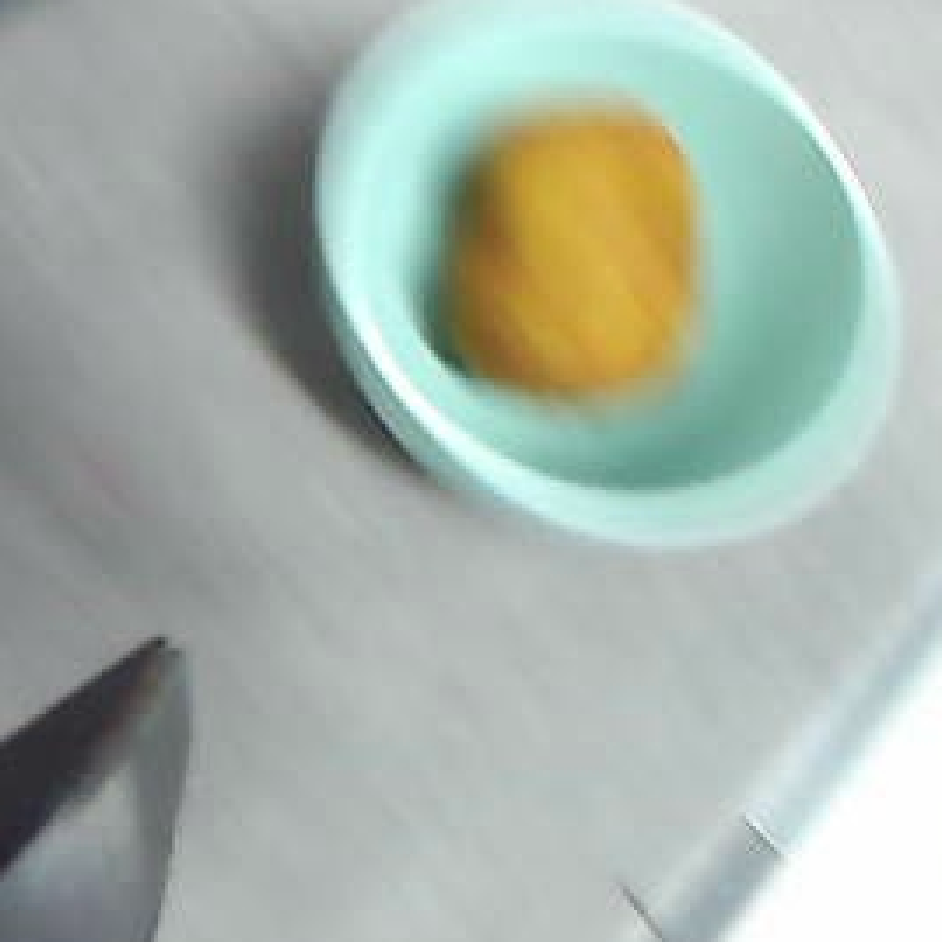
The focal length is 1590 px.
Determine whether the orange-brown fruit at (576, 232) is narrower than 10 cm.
yes
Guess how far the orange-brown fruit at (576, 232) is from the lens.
13.0 in
